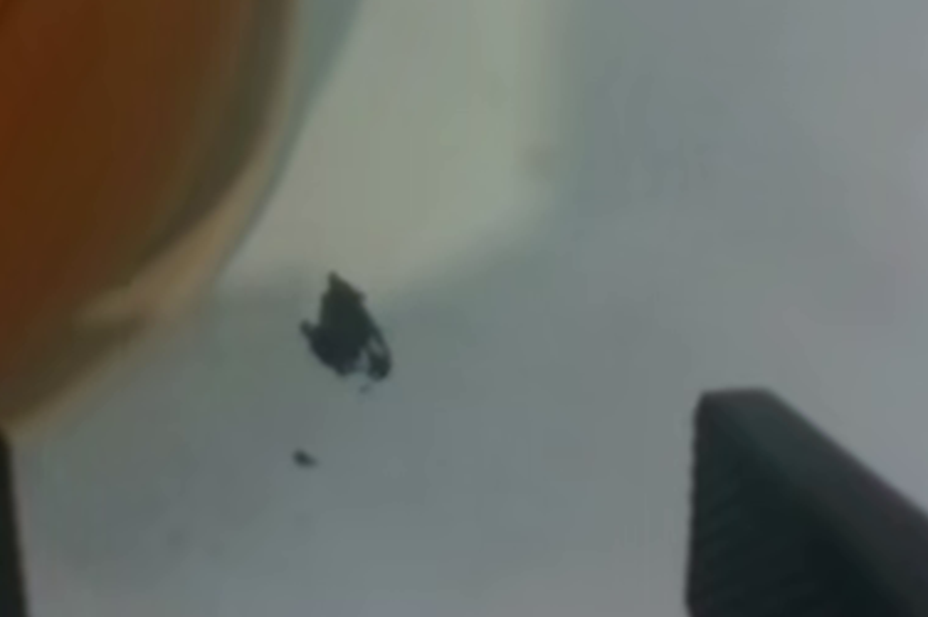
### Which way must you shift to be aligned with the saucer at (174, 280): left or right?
Left!

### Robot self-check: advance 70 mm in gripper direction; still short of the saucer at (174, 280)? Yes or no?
No.

